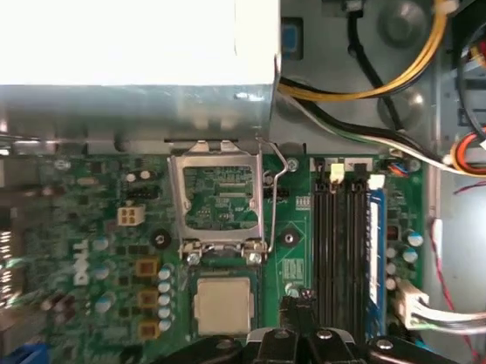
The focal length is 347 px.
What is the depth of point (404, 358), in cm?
9.2
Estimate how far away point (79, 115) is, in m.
0.103
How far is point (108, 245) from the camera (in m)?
0.200
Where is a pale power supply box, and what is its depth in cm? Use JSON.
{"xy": [137, 22], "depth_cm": 5.9}
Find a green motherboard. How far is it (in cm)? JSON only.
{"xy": [102, 250], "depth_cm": 20.0}
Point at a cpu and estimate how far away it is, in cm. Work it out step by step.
Location: (224, 304)
Endpoints: (194, 306), (252, 306)
Size in the image = 252 - 194 = 58 px
Physical size ≈ 3.4 cm
Distance from the camera = focal length × physical size / size in the image = 347 × 3.4 / 58 = 20.3 cm
